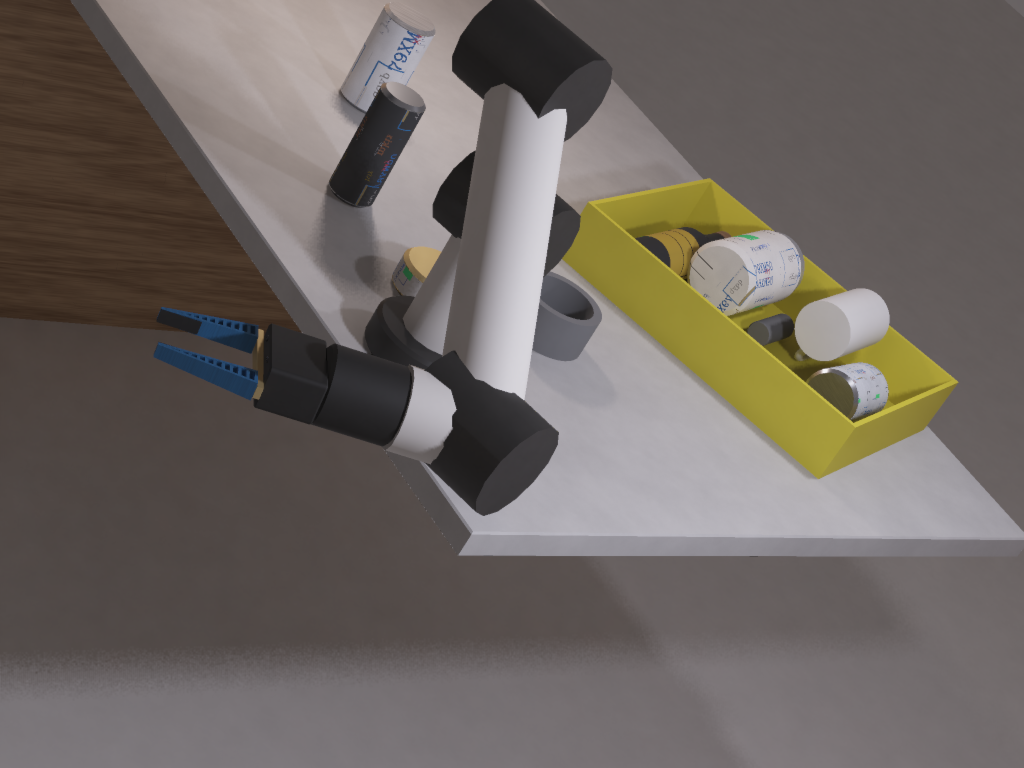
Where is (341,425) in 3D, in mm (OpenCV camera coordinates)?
(-139, 34, 1912)

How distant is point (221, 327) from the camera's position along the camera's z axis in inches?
75.66

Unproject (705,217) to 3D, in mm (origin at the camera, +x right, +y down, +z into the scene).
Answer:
(239, -206, 2890)

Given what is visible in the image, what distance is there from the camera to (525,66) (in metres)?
2.009

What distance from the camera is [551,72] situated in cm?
200.1

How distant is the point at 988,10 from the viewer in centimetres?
760.3

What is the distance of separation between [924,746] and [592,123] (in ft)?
3.916

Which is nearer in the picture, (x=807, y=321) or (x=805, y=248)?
(x=807, y=321)

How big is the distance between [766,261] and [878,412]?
246 mm

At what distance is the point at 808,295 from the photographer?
9.294 feet

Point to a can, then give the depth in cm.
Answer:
(852, 389), 257.5 cm

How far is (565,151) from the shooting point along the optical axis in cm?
292.8

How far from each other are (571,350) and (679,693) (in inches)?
42.23

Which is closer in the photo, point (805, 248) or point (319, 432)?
point (319, 432)

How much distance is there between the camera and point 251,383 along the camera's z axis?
6.128 ft

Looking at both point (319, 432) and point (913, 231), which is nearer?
point (319, 432)

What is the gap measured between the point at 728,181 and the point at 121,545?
2455mm

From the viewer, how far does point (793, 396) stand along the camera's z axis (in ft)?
8.325
